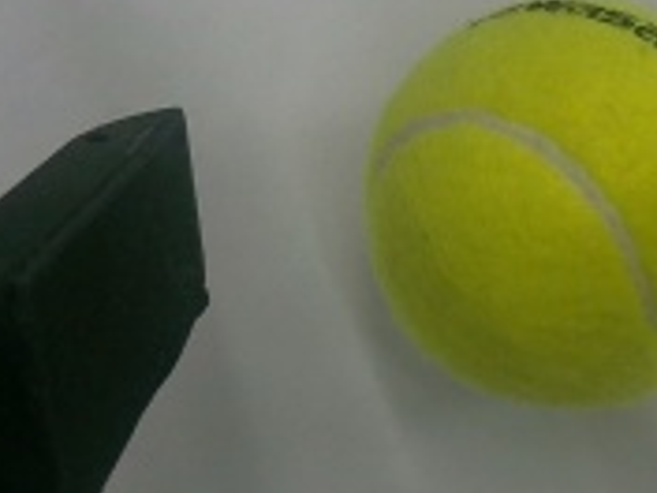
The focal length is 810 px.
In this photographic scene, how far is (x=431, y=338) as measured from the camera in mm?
126

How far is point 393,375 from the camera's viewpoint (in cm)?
16.5

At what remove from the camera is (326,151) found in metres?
0.173

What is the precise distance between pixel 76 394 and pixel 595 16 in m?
0.085

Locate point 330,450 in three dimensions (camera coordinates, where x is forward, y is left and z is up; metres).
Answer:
(0.165, -0.001, -0.039)

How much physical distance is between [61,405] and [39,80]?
123 mm

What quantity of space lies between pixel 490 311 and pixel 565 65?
0.036 meters

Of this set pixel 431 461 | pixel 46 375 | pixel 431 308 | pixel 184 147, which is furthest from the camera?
pixel 431 461

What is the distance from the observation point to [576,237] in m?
0.105

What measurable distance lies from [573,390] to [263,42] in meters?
0.101

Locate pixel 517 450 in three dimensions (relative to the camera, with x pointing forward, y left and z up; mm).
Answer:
(161, -38, -40)

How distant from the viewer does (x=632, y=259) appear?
105 millimetres

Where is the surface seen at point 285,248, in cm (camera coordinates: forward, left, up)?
(17.1, 0.8, 0.0)

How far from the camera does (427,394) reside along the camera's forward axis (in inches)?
6.45

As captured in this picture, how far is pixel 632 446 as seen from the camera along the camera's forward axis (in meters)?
0.158

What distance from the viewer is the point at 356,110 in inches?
6.81

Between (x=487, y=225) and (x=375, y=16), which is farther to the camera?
(x=375, y=16)

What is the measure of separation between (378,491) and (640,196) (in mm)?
86

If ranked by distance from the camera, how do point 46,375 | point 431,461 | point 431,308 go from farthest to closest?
point 431,461
point 431,308
point 46,375

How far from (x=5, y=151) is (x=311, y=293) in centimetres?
7.1

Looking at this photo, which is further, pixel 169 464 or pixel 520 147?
pixel 169 464

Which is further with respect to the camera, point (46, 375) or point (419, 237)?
point (419, 237)

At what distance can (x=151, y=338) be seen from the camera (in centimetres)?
9.1
